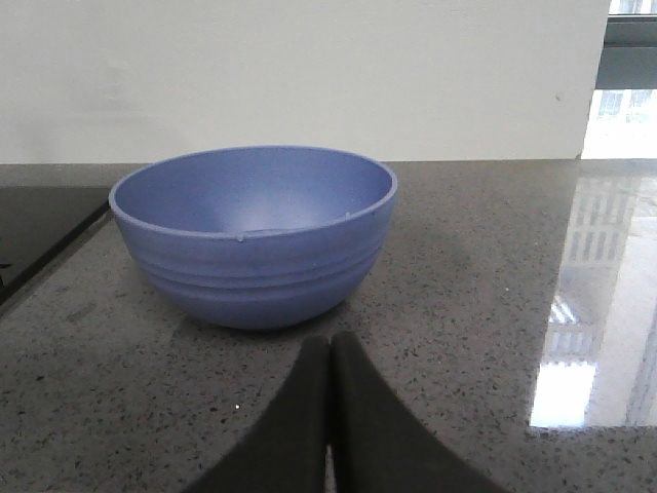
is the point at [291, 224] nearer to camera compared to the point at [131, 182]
Nope
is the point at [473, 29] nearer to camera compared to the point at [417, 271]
Nope
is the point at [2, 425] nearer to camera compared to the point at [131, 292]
Yep
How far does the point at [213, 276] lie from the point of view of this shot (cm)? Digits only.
21.5
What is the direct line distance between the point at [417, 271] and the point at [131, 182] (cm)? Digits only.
18.3
